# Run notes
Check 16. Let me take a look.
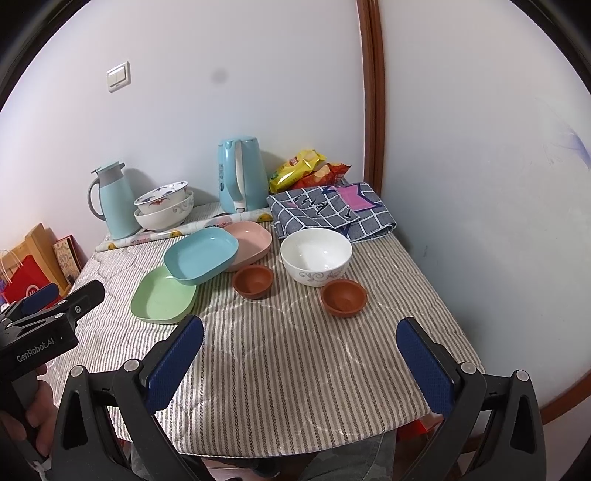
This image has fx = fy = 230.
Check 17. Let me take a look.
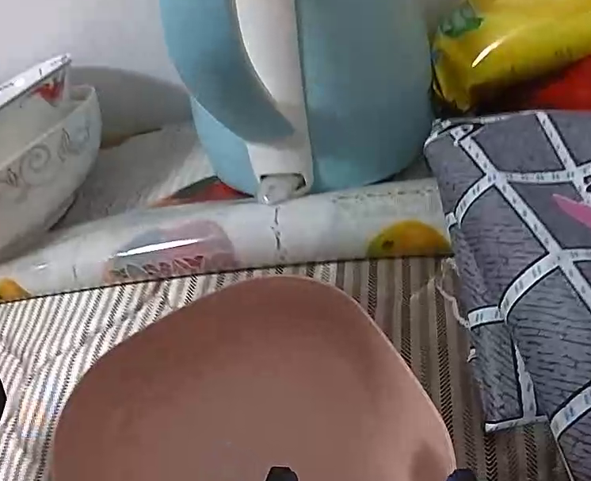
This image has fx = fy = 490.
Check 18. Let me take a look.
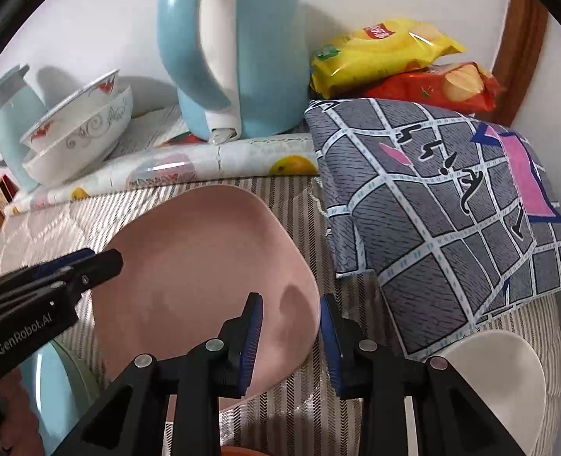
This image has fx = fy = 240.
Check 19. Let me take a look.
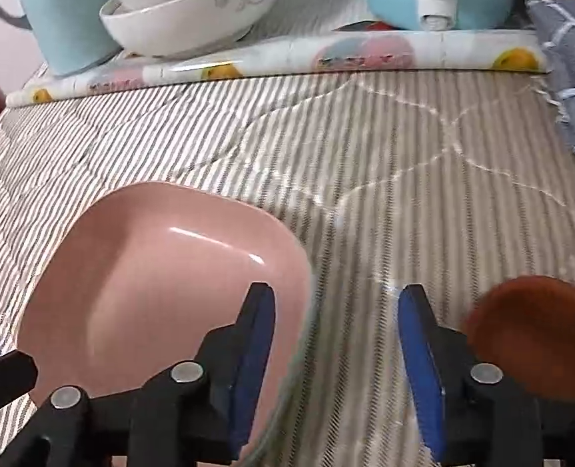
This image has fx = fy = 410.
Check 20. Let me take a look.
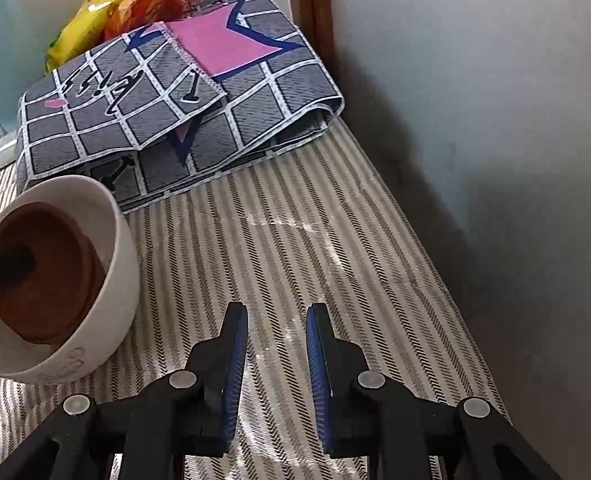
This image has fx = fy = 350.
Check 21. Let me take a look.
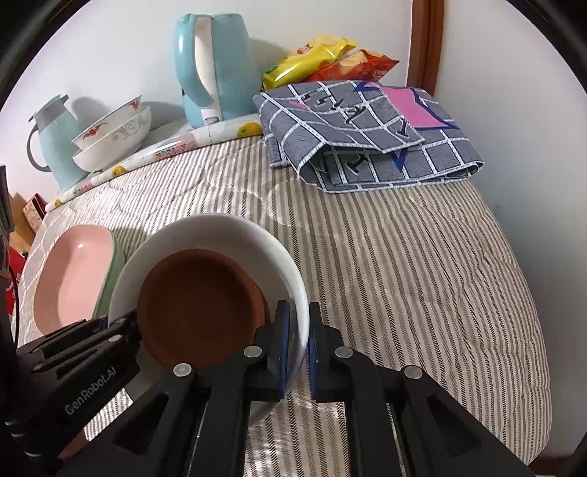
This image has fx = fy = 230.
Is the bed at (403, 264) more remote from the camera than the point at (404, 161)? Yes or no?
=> no
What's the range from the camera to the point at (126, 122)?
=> 25.7 centimetres
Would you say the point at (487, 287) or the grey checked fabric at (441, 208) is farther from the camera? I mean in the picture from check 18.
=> the grey checked fabric at (441, 208)
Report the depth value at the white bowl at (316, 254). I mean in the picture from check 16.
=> 43.2 centimetres
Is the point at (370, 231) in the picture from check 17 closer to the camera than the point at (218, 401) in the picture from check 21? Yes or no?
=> no
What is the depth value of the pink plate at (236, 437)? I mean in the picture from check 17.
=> 18.2 centimetres
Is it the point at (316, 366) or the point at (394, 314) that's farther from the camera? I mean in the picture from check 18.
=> the point at (316, 366)
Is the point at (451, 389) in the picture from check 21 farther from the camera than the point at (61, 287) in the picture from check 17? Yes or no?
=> no
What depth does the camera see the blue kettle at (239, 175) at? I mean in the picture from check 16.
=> 54.0 centimetres
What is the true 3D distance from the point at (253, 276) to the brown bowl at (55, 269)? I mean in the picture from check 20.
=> 11.1 centimetres
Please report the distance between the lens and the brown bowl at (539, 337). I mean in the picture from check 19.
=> 15.9 centimetres
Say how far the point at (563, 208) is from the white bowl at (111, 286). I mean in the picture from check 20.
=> 28.1 centimetres
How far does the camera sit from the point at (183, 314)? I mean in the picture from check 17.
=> 20.4 centimetres
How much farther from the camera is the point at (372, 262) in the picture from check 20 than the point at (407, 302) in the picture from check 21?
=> 3.5 centimetres
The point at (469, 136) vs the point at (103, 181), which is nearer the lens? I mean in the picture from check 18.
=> the point at (469, 136)
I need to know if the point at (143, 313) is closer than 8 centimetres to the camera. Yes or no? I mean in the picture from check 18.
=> no
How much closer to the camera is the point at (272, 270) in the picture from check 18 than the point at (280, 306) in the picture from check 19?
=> 4.0 centimetres
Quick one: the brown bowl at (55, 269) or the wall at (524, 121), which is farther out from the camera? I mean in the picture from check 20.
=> the wall
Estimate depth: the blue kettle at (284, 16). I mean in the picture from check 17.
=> 20.8 centimetres
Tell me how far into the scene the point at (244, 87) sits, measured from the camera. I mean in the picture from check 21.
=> 28.1 centimetres
